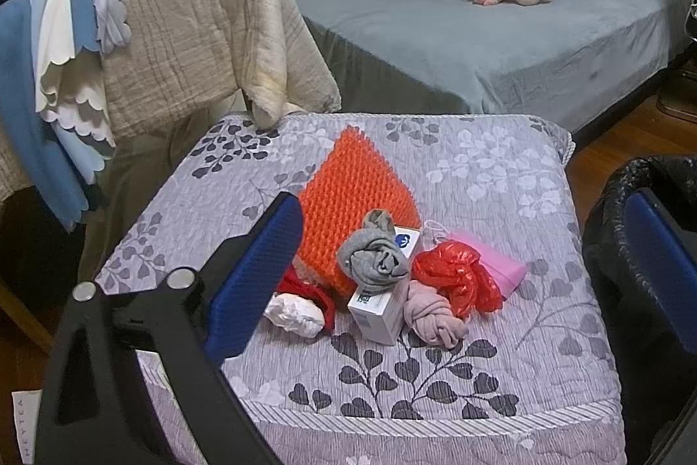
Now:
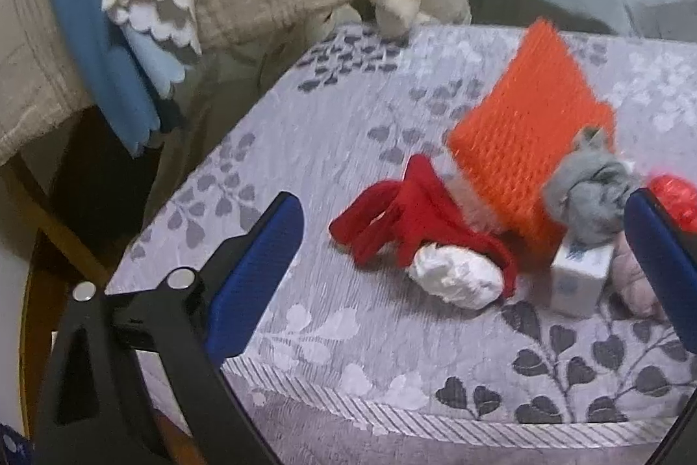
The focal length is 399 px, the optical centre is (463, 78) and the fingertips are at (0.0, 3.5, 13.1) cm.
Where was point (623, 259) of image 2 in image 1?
[409, 303]
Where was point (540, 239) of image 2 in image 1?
[345, 289]
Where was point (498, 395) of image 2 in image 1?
[329, 397]
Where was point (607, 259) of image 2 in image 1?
[385, 303]
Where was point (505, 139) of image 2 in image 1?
[314, 221]
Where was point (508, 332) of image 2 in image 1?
[336, 354]
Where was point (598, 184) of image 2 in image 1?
[371, 252]
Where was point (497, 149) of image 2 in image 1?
[309, 228]
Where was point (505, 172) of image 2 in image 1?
[316, 243]
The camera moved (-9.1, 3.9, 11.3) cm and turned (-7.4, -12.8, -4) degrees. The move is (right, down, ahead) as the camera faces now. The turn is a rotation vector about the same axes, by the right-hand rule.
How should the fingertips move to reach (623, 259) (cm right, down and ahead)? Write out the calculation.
Match in image 1: (409, 303)
Lens distortion: too large to triangulate
Depth by eye ≈ 22.2 cm
Right of the camera ≈ 10.3 cm
Down from the camera ≈ 11.6 cm
Offset = (right, down, depth) − fingertips = (10.3, 11.6, 22.2) − (0.0, 3.5, 13.1) = (10.3, 8.1, 9.1) cm
Between the fingers? no
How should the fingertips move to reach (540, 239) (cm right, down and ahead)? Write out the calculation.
Match in image 1: (345, 289)
Lens distortion: too large to triangulate
Depth by eye ≈ 22.8 cm
Right of the camera ≈ 4.7 cm
Down from the camera ≈ 9.9 cm
Offset = (right, down, depth) − fingertips = (4.7, 9.9, 22.8) − (0.0, 3.5, 13.1) = (4.7, 6.4, 9.7) cm
Between the fingers? no
